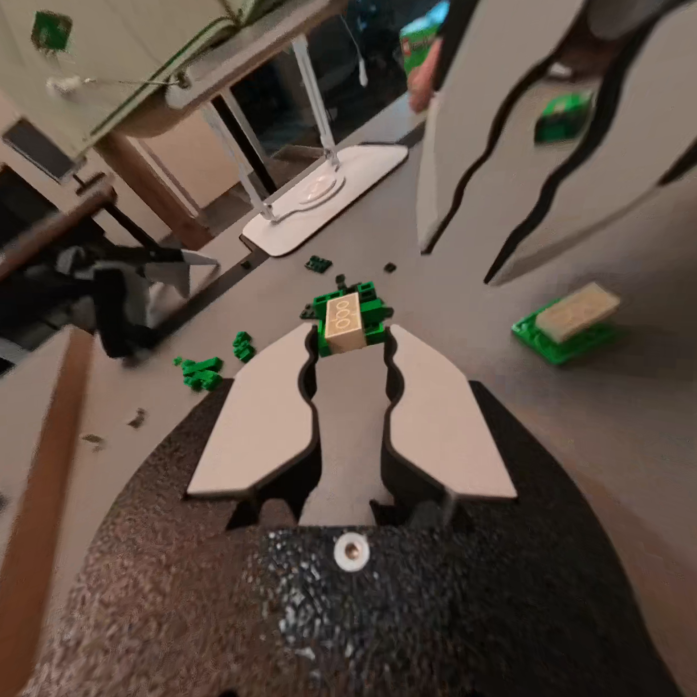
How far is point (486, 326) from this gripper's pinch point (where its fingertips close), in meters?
0.095

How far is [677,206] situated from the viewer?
7.00 inches

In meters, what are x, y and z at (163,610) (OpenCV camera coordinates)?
(-0.027, 0.038, 0.043)

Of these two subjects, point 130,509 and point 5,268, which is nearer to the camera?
point 130,509

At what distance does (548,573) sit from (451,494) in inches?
0.75

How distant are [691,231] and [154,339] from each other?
47.8 cm

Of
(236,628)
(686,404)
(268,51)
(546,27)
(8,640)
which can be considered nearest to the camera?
(236,628)

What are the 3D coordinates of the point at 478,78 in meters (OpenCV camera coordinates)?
(0.041, -0.086, 0.093)

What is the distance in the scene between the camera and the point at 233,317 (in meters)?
0.319

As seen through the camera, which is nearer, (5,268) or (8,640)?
(8,640)

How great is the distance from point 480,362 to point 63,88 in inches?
14.24

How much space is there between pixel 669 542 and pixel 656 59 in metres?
0.150

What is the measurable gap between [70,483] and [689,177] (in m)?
0.530

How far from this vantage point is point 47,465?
265 mm

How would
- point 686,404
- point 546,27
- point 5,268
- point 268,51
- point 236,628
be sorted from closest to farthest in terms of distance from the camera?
point 236,628, point 546,27, point 686,404, point 268,51, point 5,268

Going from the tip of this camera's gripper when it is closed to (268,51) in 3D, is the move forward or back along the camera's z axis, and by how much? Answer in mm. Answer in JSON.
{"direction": "forward", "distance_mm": 148}

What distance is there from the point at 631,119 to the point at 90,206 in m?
1.650

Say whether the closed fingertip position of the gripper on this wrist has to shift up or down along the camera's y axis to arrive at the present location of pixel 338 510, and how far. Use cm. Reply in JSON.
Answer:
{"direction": "down", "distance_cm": 9.6}

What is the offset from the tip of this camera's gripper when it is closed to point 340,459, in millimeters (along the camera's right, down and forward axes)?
(-5, 75, 28)

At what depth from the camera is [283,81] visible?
310.1 centimetres

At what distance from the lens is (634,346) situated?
5.63 inches

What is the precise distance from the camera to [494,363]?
168 millimetres

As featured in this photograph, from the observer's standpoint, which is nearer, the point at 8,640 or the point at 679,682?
the point at 679,682

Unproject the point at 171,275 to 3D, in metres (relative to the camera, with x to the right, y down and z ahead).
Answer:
(-0.225, -0.093, 0.371)

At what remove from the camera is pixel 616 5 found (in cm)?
9.4

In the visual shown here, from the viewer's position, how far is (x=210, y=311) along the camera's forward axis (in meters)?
0.347

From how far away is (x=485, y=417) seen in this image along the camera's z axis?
8.1 centimetres
